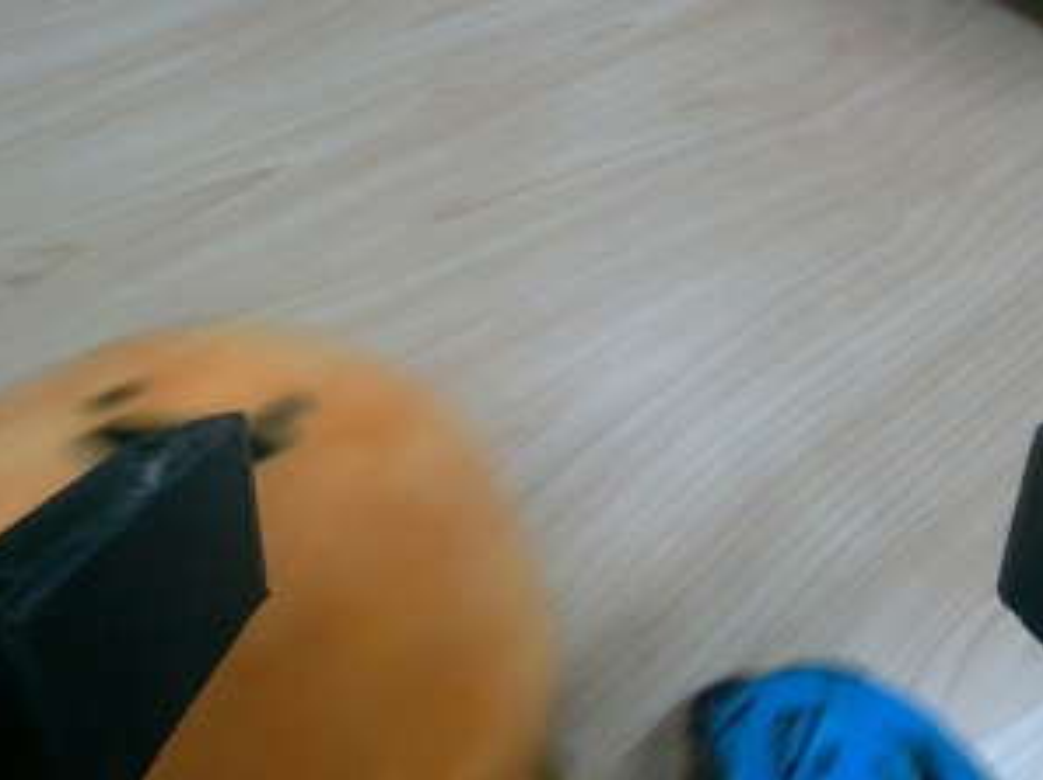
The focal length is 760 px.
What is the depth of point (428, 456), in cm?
13.3
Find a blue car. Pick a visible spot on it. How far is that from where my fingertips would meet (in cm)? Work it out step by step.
Where the fingertips would meet: pixel (624, 470), depth ~ 11.4 cm
Blue car: pixel (841, 774), depth ~ 16.2 cm
Ahead = object depth - fingertip depth = 16.2 - 11.4 = 4.8 cm
Right of the fingertips ~ 5.1 cm
Down from the fingertips ~ 6.9 cm
Distance = sqrt(ahead**2 + right**2 + down**2) = sqrt(4.8**2 + 5.1**2 + 6.9**2) = 9.8 cm
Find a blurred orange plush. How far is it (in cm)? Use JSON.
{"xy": [348, 578], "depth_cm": 11.6}
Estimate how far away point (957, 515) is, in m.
0.224
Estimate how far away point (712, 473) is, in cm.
22.6
